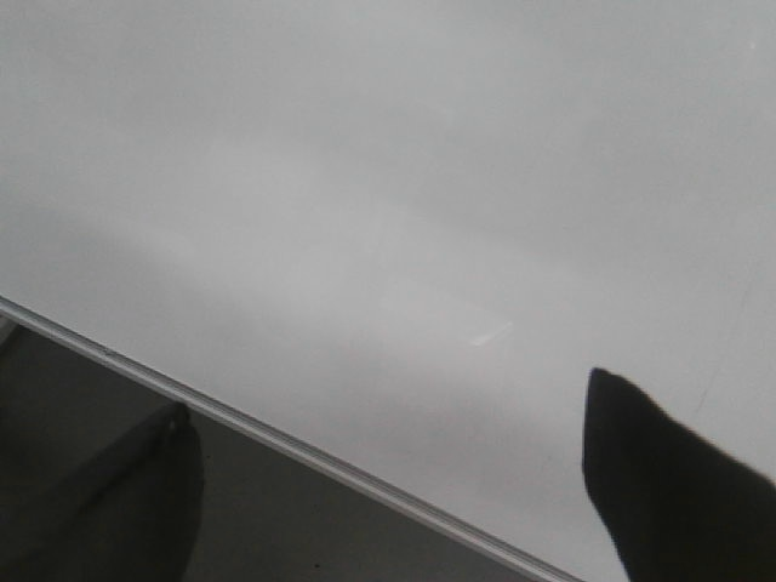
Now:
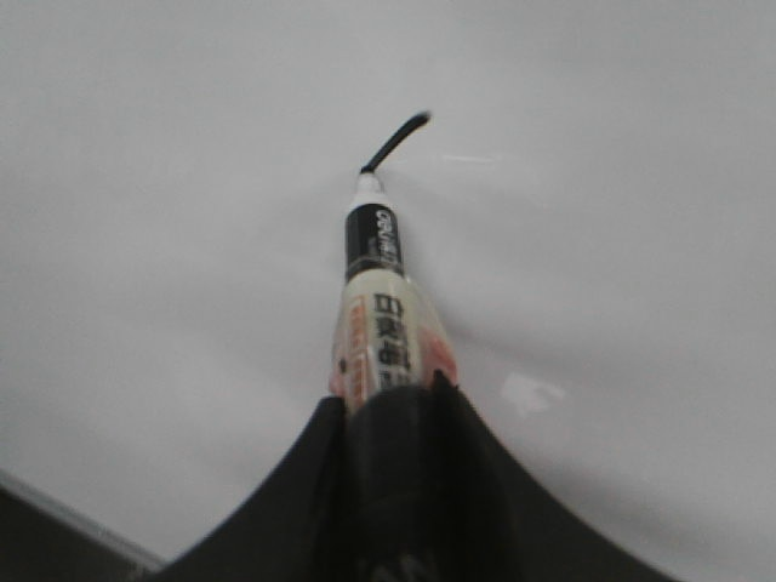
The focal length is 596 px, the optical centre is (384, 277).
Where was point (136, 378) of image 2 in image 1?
[171, 182]
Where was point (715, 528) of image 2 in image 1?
[619, 251]
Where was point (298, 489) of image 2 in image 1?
on the gripper
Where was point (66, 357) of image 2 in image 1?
[106, 168]
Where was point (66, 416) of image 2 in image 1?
[97, 230]
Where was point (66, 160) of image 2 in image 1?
out of view
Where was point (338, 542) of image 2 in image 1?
on the gripper
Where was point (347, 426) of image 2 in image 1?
on the gripper
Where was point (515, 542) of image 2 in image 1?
on the gripper
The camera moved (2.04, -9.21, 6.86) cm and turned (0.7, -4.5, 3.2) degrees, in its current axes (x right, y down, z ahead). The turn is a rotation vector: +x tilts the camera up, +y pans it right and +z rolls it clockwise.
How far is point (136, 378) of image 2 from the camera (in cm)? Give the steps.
Same point in image 1: (171, 182)
Lens distortion: small
Without the rotation = (171, 182) rotated by (-0.7, 4.5, -3.2) degrees = (218, 202)
Parallax in y = 202 − 378 = -176 px
Pixels from centre = 202 − 277 = -75 px
Depth = (focal length × move down − pixels from centre × move ahead) / parallax = (596 × (-9.21) − (-75) × 6.86) / (-176) = (-5489.16 − (-514.5)) / (-176) = -4974.66 / (-176) = 28.3 cm
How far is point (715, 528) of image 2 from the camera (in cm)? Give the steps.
Same point in image 1: (619, 251)
Lens distortion: small
Without the rotation = (619, 251) rotated by (-0.7, 4.5, -3.2) degrees = (673, 243)
Parallax in y = 243 − 528 = -285 px
Pixels from centre = 243 − 277 = -34 px
Depth = (focal length × move down − pixels from centre × move ahead) / parallax = (596 × (-9.21) − (-34) × 6.86) / (-285) = (-5489.16 − (-233.24)) / (-285) = -5255.92 / (-285) = 18.4 cm
